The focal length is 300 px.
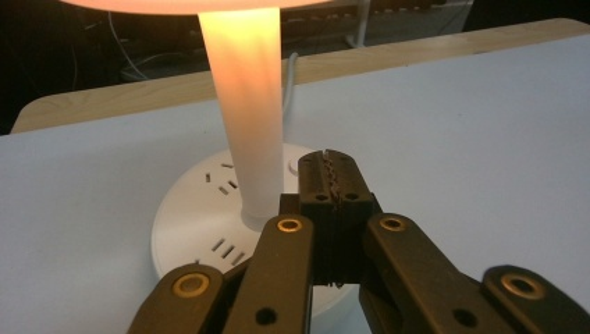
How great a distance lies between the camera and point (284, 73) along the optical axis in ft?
1.13

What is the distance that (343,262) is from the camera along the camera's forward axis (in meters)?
0.08

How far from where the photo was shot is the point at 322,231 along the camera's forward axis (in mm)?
78

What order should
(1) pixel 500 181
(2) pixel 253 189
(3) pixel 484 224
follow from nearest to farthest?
(2) pixel 253 189, (3) pixel 484 224, (1) pixel 500 181

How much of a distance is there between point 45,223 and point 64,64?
50.49 inches

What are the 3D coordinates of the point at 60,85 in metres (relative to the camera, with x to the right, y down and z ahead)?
(-0.899, -0.313, 1.147)

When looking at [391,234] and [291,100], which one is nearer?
[391,234]

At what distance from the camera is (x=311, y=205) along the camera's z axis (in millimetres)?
78

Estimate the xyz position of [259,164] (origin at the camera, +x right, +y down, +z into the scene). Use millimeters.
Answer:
(-14, -1, 123)

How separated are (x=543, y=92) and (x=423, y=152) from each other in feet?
0.57

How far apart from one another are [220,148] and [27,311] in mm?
146

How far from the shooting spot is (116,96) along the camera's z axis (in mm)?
330

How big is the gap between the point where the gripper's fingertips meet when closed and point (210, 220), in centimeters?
7.1

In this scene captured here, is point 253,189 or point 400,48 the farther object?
point 400,48

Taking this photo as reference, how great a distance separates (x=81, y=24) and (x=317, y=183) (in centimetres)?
154.4

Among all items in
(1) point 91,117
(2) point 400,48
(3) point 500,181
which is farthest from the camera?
(2) point 400,48

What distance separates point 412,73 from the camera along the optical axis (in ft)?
1.07

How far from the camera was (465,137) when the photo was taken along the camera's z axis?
25.1cm

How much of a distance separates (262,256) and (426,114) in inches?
10.00

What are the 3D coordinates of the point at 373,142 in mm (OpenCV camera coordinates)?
(64, -20, 246)

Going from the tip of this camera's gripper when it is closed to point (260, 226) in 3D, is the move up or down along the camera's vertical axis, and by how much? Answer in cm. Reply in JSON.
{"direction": "down", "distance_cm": 2.2}

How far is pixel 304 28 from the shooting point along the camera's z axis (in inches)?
72.03

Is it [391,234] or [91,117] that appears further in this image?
[91,117]

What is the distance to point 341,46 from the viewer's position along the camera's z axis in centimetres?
174.5

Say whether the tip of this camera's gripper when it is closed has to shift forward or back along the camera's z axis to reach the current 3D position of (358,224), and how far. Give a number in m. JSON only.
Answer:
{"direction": "back", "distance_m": 0.036}

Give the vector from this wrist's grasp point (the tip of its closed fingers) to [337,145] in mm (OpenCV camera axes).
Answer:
(24, -25, 130)

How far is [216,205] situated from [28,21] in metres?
1.32
